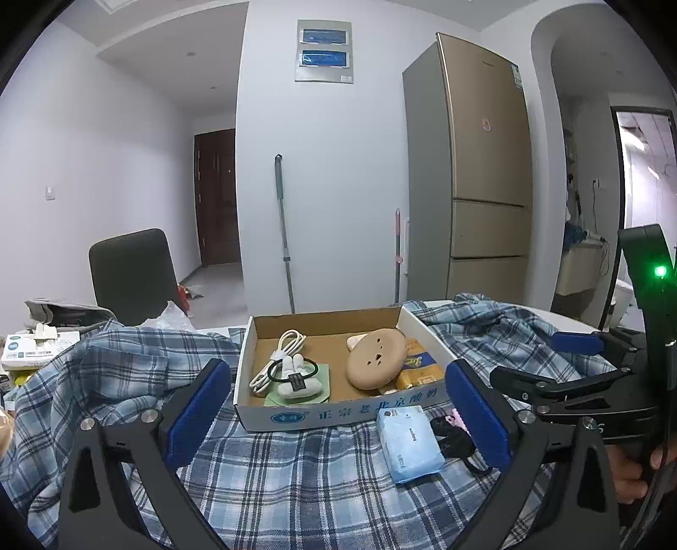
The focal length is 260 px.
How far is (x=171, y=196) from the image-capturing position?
2.63 m

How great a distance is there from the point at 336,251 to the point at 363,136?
663 millimetres

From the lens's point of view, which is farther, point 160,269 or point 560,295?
point 560,295

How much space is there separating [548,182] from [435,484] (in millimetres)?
1630

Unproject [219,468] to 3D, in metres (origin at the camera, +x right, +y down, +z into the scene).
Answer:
(-0.105, 0.162, 0.170)

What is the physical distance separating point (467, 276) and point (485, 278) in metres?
0.11

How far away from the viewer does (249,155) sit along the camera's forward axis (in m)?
1.18

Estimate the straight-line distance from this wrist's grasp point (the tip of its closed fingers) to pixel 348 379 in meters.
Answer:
0.19

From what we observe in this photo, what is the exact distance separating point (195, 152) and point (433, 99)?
3715mm

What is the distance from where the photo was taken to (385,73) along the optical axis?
1.13 meters

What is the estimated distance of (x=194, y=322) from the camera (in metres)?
2.06

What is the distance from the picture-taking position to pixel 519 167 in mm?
917

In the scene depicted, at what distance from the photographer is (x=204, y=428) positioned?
0.07 metres

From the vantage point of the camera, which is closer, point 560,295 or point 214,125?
point 560,295

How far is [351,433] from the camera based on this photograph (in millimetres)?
222

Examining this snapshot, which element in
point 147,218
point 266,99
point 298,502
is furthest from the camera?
point 147,218

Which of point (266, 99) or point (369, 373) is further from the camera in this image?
point (266, 99)

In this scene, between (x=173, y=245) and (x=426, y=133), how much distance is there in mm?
3024

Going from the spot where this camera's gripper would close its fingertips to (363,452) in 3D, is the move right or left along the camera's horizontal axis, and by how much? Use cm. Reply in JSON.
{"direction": "right", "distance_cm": 2.3}

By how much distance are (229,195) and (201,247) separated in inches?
37.20

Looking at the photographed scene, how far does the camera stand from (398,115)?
1228 mm

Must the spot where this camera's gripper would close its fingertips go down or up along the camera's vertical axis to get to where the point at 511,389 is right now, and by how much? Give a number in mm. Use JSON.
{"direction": "down", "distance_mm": 30}

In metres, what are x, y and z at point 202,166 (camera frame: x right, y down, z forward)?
(-2.093, -1.844, 3.310)

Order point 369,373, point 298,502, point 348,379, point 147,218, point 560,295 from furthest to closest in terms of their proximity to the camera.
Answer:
point 147,218 → point 560,295 → point 348,379 → point 369,373 → point 298,502

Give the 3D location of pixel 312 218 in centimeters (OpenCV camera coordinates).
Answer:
(-13.8, -35.5, 134.1)

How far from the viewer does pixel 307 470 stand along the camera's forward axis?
0.584 feet

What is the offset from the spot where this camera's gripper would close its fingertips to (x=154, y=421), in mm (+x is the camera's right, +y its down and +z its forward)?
(-54, 5, -76)
